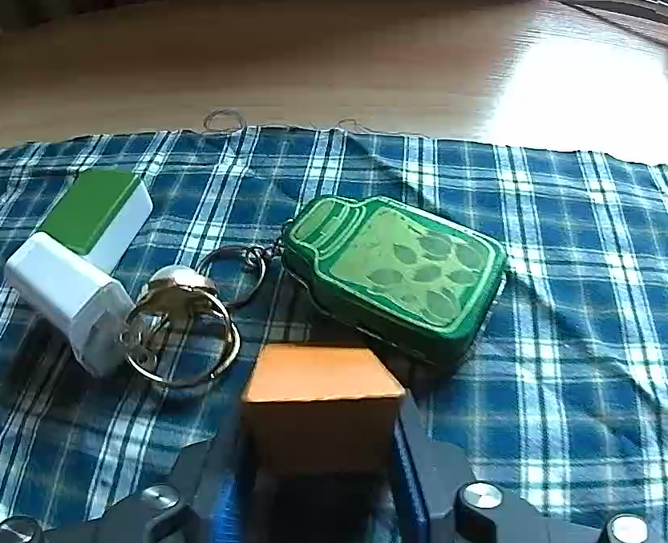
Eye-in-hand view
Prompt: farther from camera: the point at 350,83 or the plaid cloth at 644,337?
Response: point at 350,83

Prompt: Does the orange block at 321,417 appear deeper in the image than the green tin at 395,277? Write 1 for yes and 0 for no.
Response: 0

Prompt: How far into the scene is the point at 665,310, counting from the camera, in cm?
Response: 14.5

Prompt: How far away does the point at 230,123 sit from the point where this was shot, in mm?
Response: 221

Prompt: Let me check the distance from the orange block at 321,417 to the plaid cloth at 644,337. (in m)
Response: 0.113

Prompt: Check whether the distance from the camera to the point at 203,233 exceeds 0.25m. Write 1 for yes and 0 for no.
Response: 0

